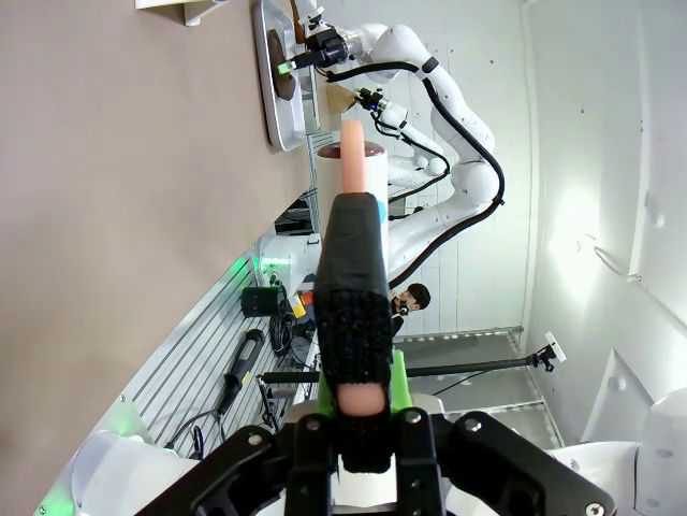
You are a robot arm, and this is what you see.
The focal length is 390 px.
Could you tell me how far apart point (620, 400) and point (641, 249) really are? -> 1.11 metres.
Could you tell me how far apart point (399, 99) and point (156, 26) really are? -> 3.78 metres.
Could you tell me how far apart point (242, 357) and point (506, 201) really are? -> 3.79 metres.
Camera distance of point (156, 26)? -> 0.34 metres.
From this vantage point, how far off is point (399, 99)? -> 3.70 metres.
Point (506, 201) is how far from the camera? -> 3.95 metres.
